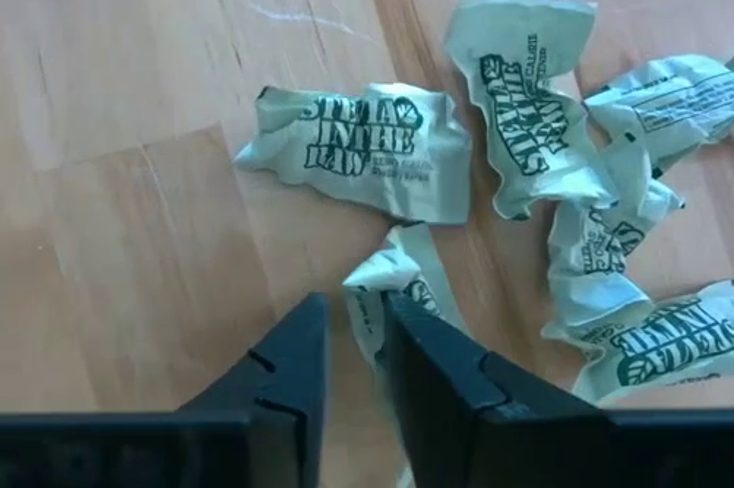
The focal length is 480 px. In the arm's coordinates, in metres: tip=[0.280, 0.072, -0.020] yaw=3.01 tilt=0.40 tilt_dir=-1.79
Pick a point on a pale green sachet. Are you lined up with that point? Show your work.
Pale green sachet: at (701, 341)
Going straight down, the gripper lands at: (366, 318)
Offset right in the image ~ 0.073 m
Offset up in the image ~ -0.003 m
Image right, in the arm's axes = (cos(yaw), sin(yaw)) = (cos(3.01), sin(3.01)) = (-0.991, 0.131)
Image up, in the arm's axes = (-sin(yaw), cos(yaw)) = (-0.131, -0.991)
Move = offset right * image right + offset up * image up = 0.073 * (-0.991, 0.131) + (-0.003) * (-0.131, -0.991) = (-0.072, 0.013) m
New position = tip + move = (0.280, 0.072) + (-0.072, 0.013) = (0.208, 0.085) m
Distance to move = sqrt((-0.072)**2 + 0.013**2) = 0.073 m
Lined up (within 0.02 m)? 0.073 >= 0.02, so no
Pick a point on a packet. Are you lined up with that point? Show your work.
Packet: at (373, 146)
Going straight down, the gripper lands at: (366, 318)
Offset right in the image ~ 0.001 m
Offset up in the image ~ 0.038 m
Image right, in the arm's axes = (cos(yaw), sin(yaw)) = (cos(3.01), sin(3.01)) = (-0.991, 0.131)
Image up, in the arm's axes = (-sin(yaw), cos(yaw)) = (-0.131, -0.991)
Move = offset right * image right + offset up * image up = 0.001 * (-0.991, 0.131) + 0.038 * (-0.131, -0.991) = (-0.006, -0.038) m
New position = tip + move = (0.280, 0.072) + (-0.006, -0.038) = (0.274, 0.034) m
Distance to move = sqrt((-0.006)**2 + (-0.038)**2) = 0.038 m
Lined up (within 0.02 m)? 0.038 >= 0.02, so no
